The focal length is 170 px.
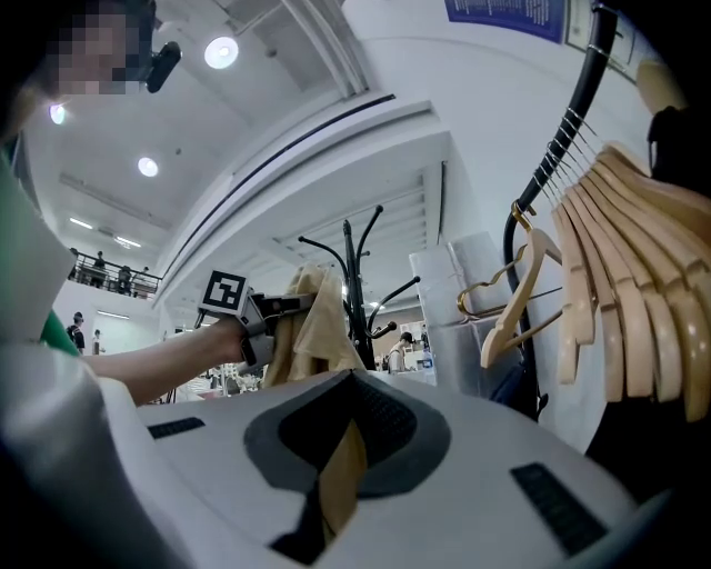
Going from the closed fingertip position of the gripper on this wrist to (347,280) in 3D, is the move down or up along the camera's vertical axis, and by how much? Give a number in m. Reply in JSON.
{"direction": "up", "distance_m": 0.070}

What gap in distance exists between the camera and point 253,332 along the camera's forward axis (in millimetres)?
218

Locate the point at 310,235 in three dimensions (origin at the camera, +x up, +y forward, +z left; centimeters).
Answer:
(63.0, 197.5, 54.8)

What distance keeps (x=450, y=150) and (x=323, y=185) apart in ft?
2.870

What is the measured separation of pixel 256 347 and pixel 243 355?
25 millimetres

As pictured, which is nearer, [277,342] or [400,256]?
[277,342]

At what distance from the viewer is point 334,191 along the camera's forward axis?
1.130 metres

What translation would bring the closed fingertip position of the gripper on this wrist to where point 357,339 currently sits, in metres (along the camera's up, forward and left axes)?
(-0.094, 0.346, -0.012)

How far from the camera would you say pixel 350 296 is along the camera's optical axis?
49.0cm

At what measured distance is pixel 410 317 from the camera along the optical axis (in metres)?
5.050

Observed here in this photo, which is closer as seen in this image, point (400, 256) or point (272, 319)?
point (272, 319)

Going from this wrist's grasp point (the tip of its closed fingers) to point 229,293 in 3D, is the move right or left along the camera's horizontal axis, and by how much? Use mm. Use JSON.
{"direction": "left", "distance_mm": 173}

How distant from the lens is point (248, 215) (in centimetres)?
125.5

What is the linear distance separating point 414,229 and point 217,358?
2316 mm

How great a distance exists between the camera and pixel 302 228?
1825mm

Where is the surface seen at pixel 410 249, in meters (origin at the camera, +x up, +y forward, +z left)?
(0.600, 2.622, -0.898)

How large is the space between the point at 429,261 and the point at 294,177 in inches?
44.97

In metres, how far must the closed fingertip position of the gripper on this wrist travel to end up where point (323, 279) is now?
0.211

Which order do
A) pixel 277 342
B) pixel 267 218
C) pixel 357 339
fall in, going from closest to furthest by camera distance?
pixel 277 342 → pixel 357 339 → pixel 267 218

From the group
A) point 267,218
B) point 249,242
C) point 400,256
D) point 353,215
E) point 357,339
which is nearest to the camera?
point 357,339

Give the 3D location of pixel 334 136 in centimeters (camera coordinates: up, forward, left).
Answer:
(103.5, 92.6, 13.9)

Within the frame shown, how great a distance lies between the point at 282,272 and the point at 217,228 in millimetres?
1396

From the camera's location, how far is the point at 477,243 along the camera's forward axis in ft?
1.916

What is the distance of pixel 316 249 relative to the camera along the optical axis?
2.249 m

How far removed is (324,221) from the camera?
178.1 centimetres

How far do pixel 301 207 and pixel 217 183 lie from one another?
3.542 meters
